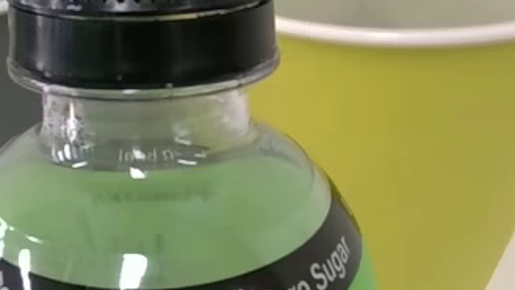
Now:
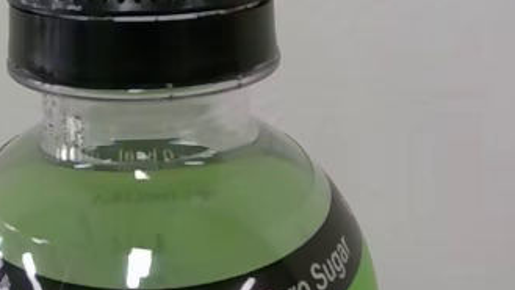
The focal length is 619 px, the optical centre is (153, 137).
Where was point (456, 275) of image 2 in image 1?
out of view
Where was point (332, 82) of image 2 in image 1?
out of view
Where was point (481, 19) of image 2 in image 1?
out of view
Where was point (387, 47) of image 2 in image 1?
out of view
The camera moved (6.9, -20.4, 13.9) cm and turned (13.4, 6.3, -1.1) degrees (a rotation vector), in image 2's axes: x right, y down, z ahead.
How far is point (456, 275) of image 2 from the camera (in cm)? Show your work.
In image 1: out of view, so can't triangulate
Depth by eye ~ 21.8 cm
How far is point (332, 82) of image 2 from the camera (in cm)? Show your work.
In image 1: out of view, so can't triangulate
Depth by eye ~ 20.1 cm
